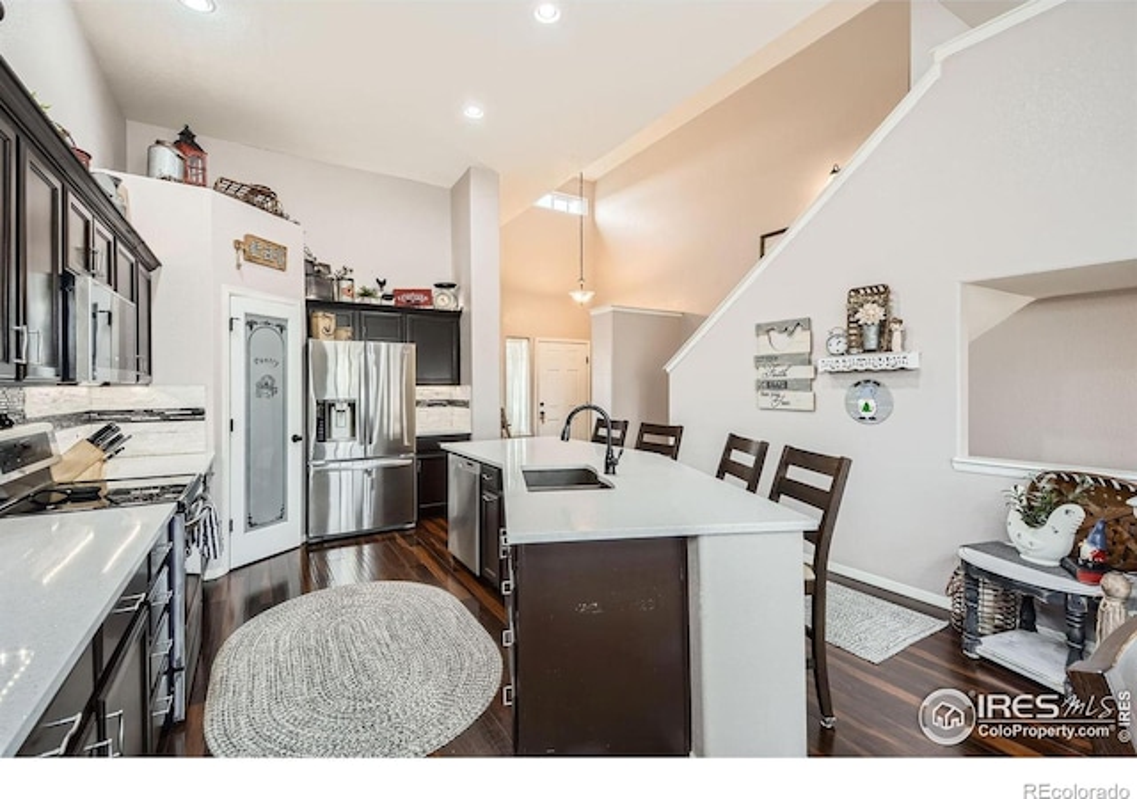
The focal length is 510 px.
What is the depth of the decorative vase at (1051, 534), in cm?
233.6
